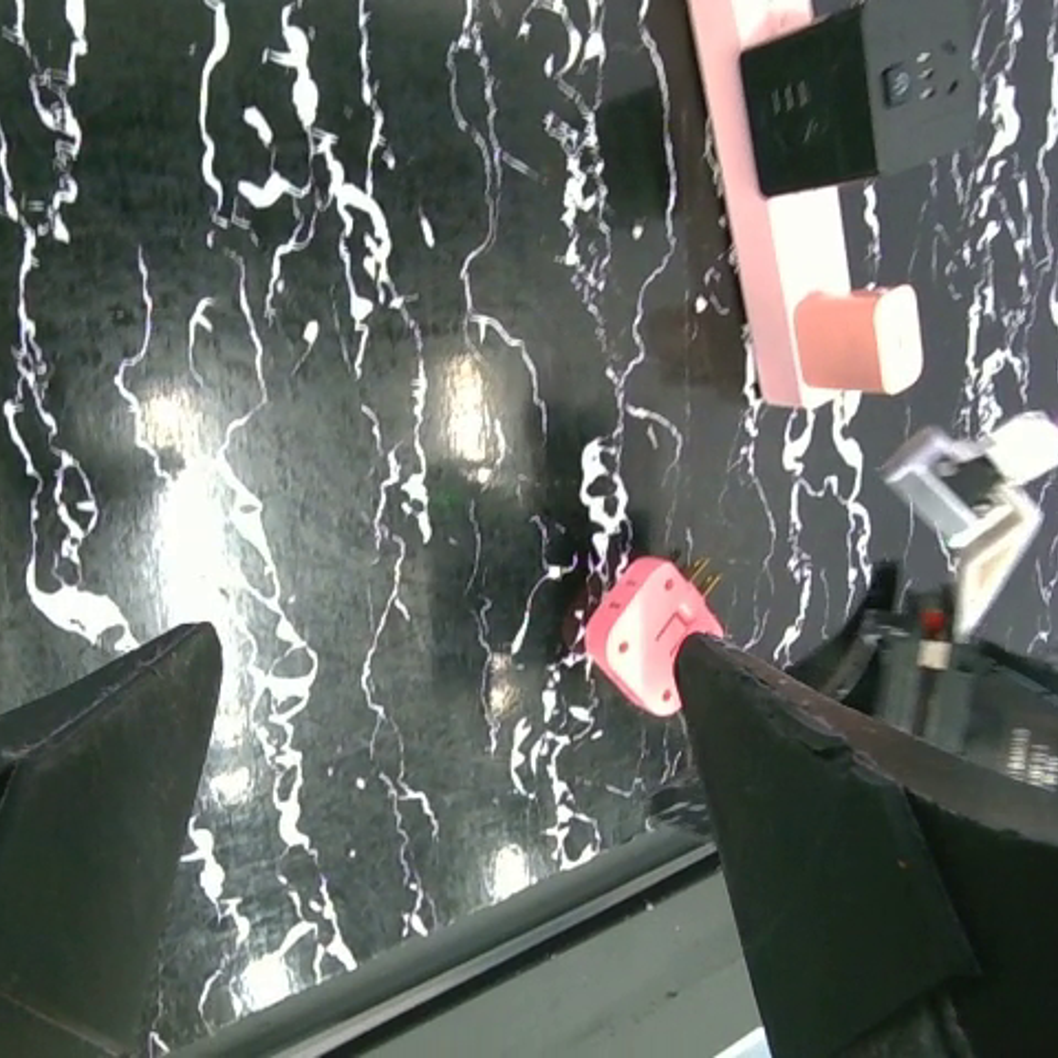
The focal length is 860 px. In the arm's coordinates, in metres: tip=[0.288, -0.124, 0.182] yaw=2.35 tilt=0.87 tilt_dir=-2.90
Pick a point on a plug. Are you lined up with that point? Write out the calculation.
Plug: at (646, 631)
Spot straight below the gripper: (197, 526)
Offset right in the picture ≈ 0.194 m
Offset up in the picture ≈ -0.058 m
Picture right, in the arm's axes = (cos(yaw), sin(yaw)) = (cos(2.35), sin(2.35)) = (-0.703, 0.711)
Picture up, in the arm's axes = (-sin(yaw), cos(yaw)) = (-0.711, -0.703)
Move = offset right × picture right + offset up × picture up = 0.194 × (-0.703, 0.711) + (-0.058) × (-0.711, -0.703) = (-0.095, 0.179) m
Target = tip + move = (0.288, -0.124) + (-0.095, 0.179) = (0.193, 0.055) m
Length of the move = √((-0.095)² + 0.179²) = 0.203 m
Lined up (within 0.02 m)? 0.203 ≥ 0.02, so no
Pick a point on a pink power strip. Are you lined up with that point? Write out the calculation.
Pink power strip: at (790, 241)
Spot straight below the gripper: (197, 526)
Offset right in the picture ≈ 0.252 m
Offset up in the picture ≈ 0.115 m
Picture right, in the arm's axes = (cos(yaw), sin(yaw)) = (cos(2.35), sin(2.35)) = (-0.703, 0.711)
Picture up, in the arm's axes = (-sin(yaw), cos(yaw)) = (-0.711, -0.703)
Move = offset right × picture right + offset up × picture up = 0.252 × (-0.703, 0.711) + 0.115 × (-0.711, -0.703) = (-0.259, 0.098) m
Target = tip + move = (0.288, -0.124) + (-0.259, 0.098) = (0.029, -0.026) m
Length of the move = √((-0.259)² + 0.098²) = 0.277 m
Lined up (within 0.02 m)? 0.277 ≥ 0.02, so no
